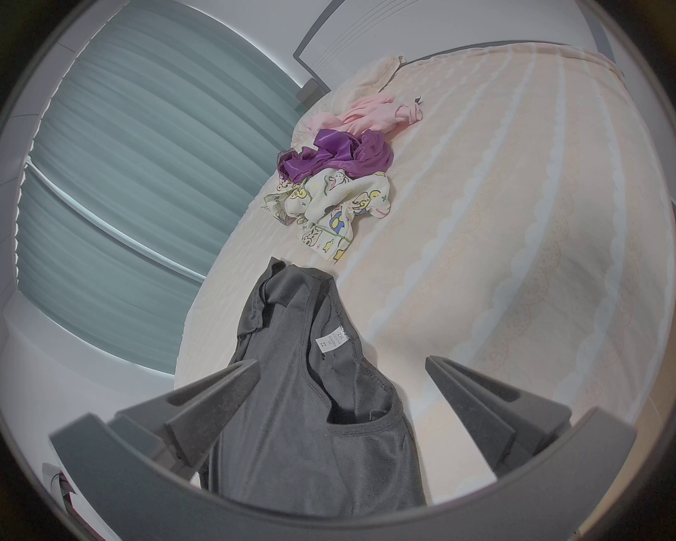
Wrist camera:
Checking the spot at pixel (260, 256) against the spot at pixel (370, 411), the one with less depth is the spot at pixel (370, 411).
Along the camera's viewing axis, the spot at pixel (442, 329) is 0.129 metres out.
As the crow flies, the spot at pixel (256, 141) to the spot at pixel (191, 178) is 0.567 metres.
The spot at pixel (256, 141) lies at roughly 1.158 metres from the camera.
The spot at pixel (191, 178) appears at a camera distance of 1.043 metres.
